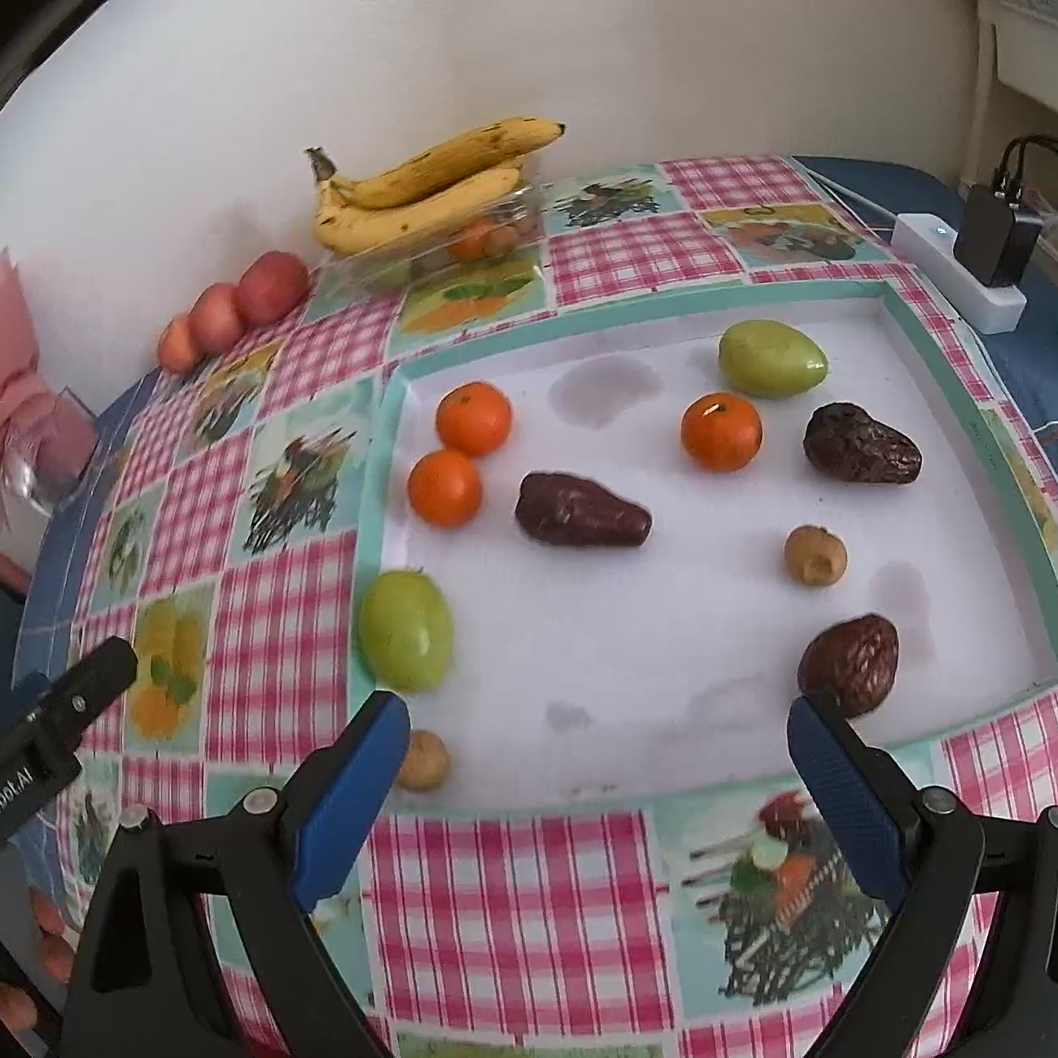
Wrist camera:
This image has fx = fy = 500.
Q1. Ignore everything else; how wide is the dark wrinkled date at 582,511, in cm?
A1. About 2.6 centimetres, judging by the image.

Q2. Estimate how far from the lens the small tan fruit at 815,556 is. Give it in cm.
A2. The camera is 16.3 centimetres from the small tan fruit at 815,556.

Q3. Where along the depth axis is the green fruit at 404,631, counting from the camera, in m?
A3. About 0.167 metres from the camera.

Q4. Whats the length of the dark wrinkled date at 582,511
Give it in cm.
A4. 5.1 centimetres.

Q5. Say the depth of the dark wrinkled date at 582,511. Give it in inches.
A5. Approximately 7.1 inches.

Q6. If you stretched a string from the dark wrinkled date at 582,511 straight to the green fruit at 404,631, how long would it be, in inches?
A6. Around 3.0 inches, point to point.

